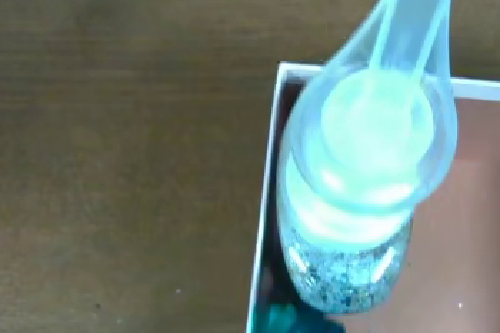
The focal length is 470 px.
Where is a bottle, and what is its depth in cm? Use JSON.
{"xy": [372, 129], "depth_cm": 9.6}
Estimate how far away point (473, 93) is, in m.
0.180
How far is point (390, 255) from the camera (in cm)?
15.3
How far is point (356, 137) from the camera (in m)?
0.097
